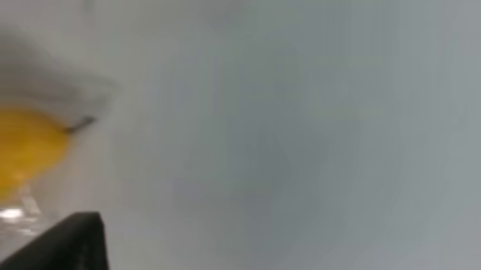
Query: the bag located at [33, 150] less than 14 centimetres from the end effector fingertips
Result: Nope.
